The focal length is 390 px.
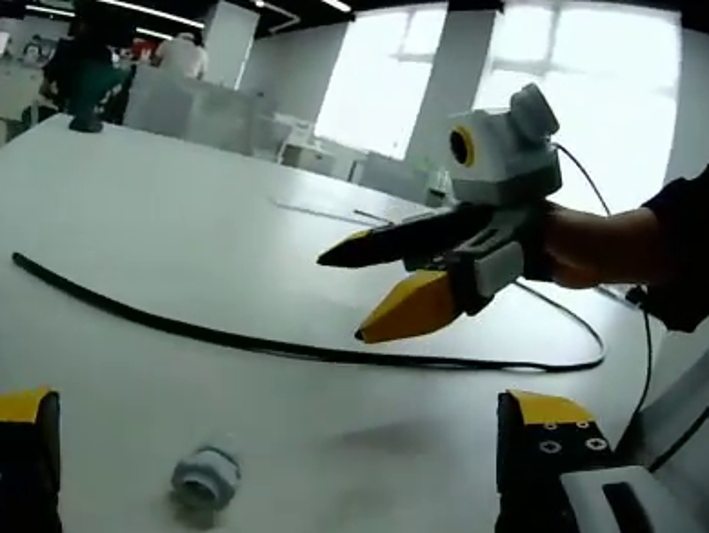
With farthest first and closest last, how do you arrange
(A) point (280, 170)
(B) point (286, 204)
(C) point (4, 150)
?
1. (A) point (280, 170)
2. (B) point (286, 204)
3. (C) point (4, 150)

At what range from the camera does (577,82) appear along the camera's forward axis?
2.312 meters

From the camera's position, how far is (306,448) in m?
0.169

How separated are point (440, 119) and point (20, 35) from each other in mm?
6515

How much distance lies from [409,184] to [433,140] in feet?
1.758

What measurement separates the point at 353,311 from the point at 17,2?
465.8cm

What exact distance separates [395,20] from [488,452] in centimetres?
471.7

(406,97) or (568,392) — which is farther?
(406,97)

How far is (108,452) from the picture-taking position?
0.115m

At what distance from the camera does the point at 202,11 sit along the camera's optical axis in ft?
17.222

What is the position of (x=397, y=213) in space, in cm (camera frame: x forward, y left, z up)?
(111.1, -12.6, 15.1)

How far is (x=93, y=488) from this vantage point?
9.7 centimetres

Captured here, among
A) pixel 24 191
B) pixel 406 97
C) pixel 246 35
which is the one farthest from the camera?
pixel 246 35

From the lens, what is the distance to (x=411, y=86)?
3.663m

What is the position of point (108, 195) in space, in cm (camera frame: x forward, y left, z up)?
(37.1, 28.2, 7.8)

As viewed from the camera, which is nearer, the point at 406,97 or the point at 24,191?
the point at 24,191

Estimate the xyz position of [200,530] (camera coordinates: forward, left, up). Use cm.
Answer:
(10.5, 4.8, -9.6)

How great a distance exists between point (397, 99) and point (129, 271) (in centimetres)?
403.2

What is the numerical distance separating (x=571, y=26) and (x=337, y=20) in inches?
140.76

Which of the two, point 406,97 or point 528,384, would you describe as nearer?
point 528,384

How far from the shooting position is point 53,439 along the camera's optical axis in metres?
0.072

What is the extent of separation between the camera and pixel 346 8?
14.112 feet

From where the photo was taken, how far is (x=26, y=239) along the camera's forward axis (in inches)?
8.31
